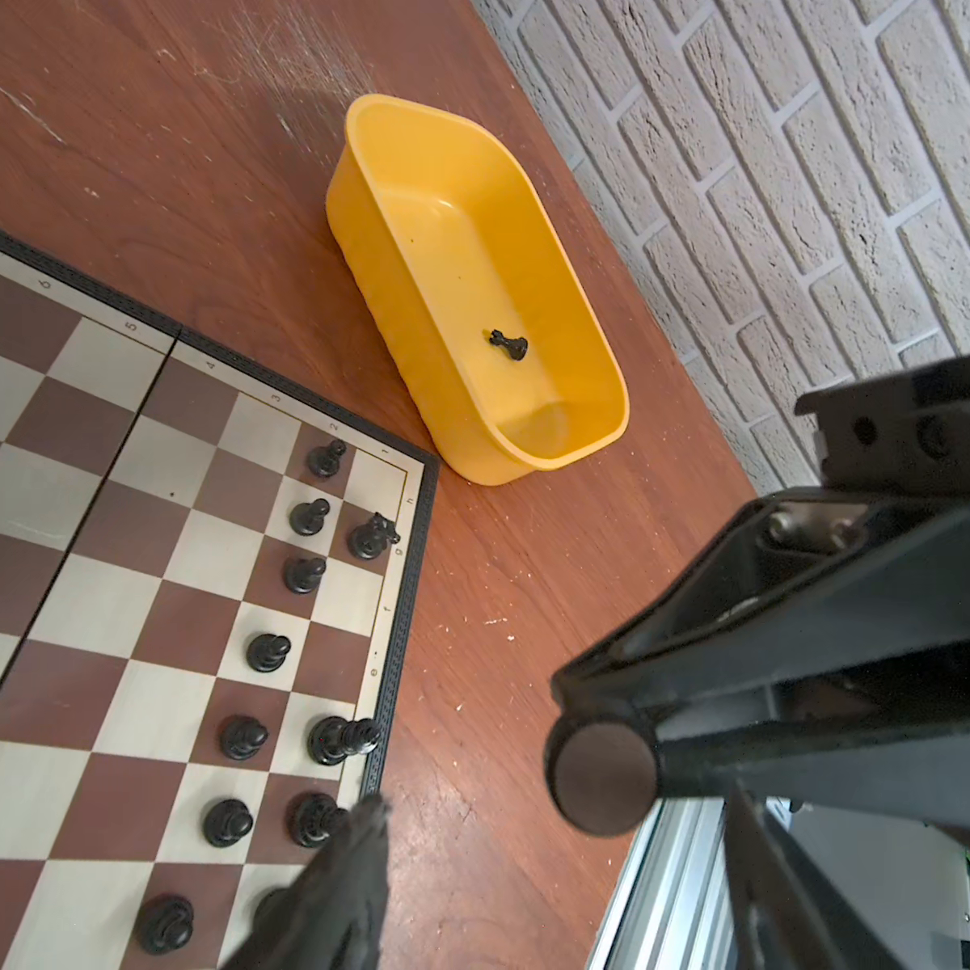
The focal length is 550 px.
To end up at the board at (53, 473), should the black pawn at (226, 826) be nudged left or right?
(a) left
(b) right
Answer: (a) left
If the robot picked up the yellow tub at (441, 230), would it need to carry it left or right to reach the board at (53, 473)?
(a) right
(b) left
Answer: (b) left
In camera depth, does carrying the black pawn to the yellow tub at (441, 230) take it farther from the lens or closer to the lens?
(a) farther
(b) closer
Answer: (a) farther
When the yellow tub at (441, 230) is moved over to the board at (53, 473), does it end up farther from the camera or closer to it?
(a) farther
(b) closer
Answer: (b) closer
